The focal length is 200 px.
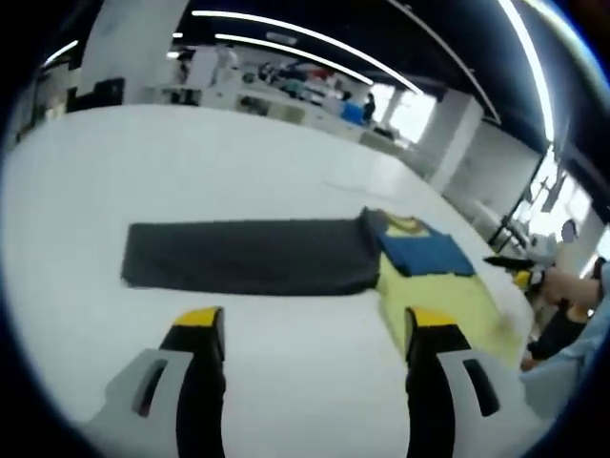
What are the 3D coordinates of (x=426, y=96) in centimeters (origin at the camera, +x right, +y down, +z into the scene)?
(296.6, -331.4, 390.9)

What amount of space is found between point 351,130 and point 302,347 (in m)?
2.54

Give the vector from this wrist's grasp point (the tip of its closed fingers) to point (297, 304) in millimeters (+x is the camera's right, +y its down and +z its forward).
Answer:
(-13, 31, 70)

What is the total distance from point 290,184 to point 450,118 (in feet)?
15.61

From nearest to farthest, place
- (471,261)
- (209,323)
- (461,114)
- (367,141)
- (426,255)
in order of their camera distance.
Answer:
(209,323)
(426,255)
(471,261)
(367,141)
(461,114)

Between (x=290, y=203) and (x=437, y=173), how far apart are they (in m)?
4.44

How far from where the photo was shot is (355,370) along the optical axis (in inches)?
5.94

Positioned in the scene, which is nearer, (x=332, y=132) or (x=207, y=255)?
(x=207, y=255)

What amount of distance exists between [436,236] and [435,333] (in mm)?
447

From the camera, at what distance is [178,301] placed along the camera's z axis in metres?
0.14

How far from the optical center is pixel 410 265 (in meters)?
0.30

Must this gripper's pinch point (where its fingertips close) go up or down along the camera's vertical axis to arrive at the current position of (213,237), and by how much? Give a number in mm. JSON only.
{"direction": "up", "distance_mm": 35}

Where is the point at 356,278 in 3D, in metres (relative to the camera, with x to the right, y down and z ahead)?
(0.056, 0.069, 0.247)

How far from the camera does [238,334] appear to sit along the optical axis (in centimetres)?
14.8

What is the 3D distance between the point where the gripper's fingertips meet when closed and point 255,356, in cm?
7.6

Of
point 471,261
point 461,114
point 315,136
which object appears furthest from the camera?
point 461,114

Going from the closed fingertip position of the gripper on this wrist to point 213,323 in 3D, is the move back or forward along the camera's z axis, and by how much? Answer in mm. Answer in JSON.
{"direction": "back", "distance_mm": 39}

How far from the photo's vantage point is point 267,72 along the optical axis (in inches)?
184.49

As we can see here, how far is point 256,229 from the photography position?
25.9cm

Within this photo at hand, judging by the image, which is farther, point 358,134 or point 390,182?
point 358,134

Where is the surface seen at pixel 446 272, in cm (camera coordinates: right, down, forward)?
(26.1, 9.5, 32.6)

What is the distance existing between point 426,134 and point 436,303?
5012 mm

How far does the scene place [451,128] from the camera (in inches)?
128.35

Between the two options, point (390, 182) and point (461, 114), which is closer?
point (390, 182)

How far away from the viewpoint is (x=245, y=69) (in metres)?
4.45

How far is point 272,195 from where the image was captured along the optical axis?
13.25 inches

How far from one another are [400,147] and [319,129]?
4.440ft
